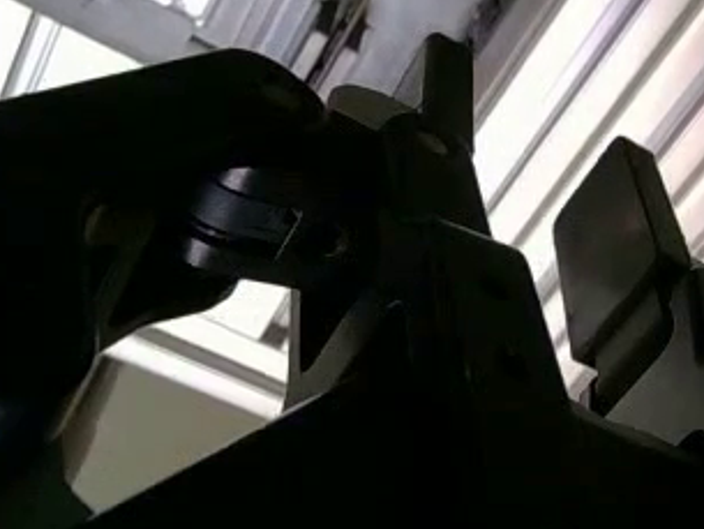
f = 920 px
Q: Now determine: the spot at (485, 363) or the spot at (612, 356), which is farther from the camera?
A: The spot at (612, 356).
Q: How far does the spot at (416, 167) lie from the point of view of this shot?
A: I'd say 11.4 centimeters.
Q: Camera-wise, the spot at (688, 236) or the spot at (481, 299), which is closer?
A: The spot at (481, 299) is in front.
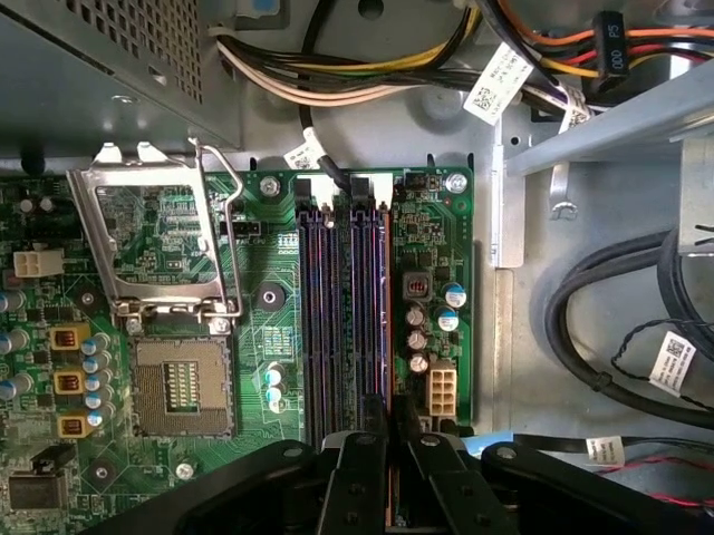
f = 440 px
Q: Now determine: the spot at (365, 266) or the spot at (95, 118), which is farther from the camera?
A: The spot at (365, 266).
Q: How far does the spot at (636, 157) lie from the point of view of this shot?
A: I'd say 16.6 centimeters.
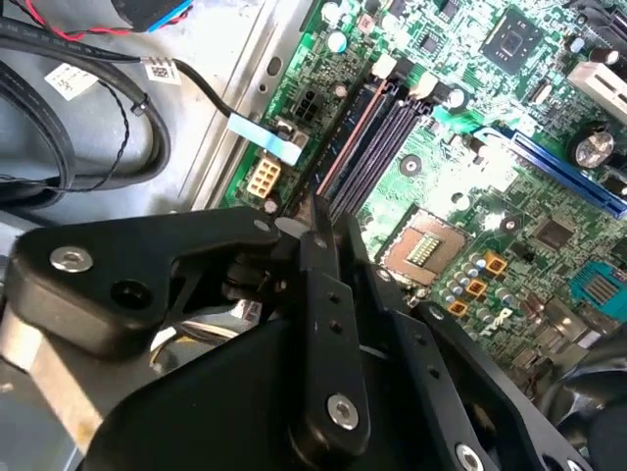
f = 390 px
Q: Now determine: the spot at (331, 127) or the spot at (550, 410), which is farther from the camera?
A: The spot at (550, 410).
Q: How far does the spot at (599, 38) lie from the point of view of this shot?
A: I'd say 18.3 centimeters.
